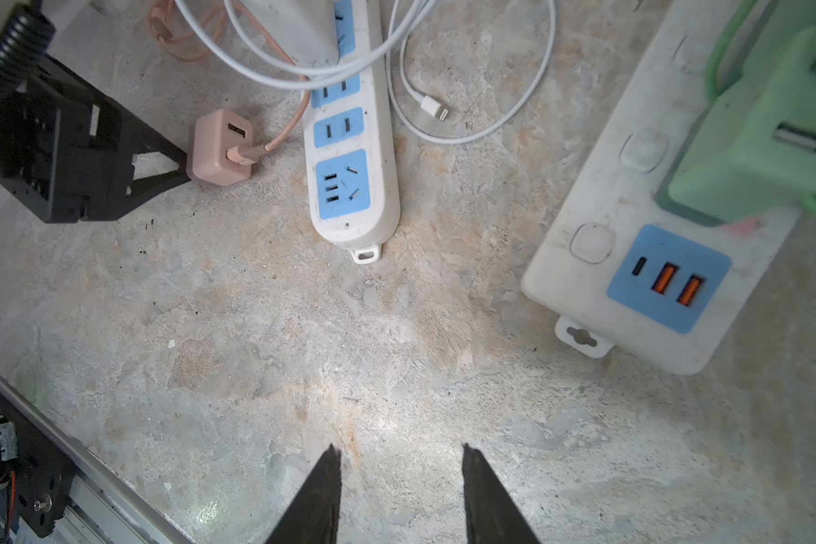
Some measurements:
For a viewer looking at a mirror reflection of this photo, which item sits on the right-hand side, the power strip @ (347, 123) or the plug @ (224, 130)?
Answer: The plug
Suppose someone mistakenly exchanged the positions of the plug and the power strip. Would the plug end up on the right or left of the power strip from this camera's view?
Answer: Right
